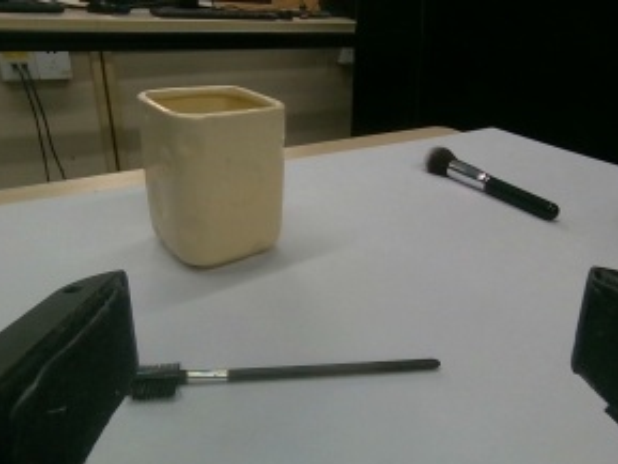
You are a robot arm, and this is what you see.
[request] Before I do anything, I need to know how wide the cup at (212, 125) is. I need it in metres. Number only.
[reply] 0.092
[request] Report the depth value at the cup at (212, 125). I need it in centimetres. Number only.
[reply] 27.5
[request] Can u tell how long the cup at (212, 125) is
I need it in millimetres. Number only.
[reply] 135
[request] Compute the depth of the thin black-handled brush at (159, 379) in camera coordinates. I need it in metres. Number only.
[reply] 0.228
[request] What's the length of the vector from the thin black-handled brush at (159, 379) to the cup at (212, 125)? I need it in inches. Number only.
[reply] 5.8
